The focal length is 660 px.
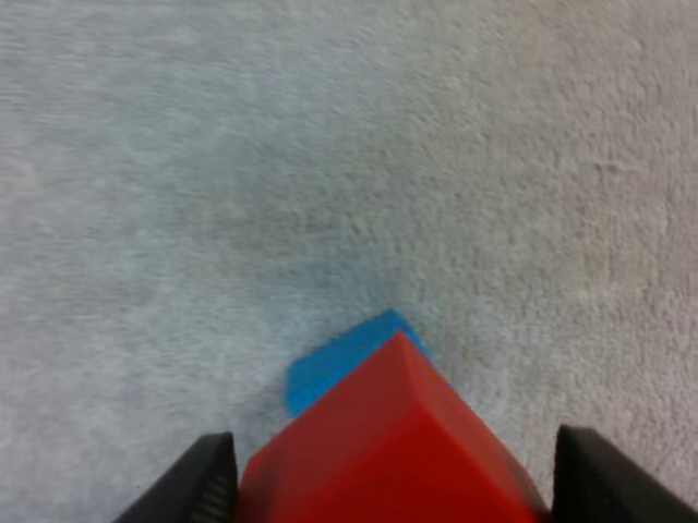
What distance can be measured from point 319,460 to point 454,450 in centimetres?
2.3

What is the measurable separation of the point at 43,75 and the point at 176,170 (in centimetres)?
4.6

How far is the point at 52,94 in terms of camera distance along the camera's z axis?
196 mm

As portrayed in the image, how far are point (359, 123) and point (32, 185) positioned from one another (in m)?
0.100

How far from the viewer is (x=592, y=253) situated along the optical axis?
22.4cm

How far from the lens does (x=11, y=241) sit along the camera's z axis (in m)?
0.200

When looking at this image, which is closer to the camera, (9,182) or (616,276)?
(9,182)

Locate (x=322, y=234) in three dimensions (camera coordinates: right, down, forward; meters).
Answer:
(-0.011, -0.012, 0.212)

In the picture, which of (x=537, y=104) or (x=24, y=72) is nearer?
(x=24, y=72)

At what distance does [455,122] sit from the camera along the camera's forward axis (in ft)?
0.697

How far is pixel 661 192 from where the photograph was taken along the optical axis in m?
0.225

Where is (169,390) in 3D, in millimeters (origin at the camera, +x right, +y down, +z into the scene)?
(-60, 38, 212)

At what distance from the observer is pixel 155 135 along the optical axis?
201 millimetres

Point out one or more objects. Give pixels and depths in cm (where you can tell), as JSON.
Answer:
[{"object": "red cube", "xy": [393, 447], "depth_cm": 9.8}, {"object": "blue cube", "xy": [344, 365]}]

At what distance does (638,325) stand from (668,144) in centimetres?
6.2

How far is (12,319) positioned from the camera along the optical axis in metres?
0.203

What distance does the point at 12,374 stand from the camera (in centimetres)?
20.5
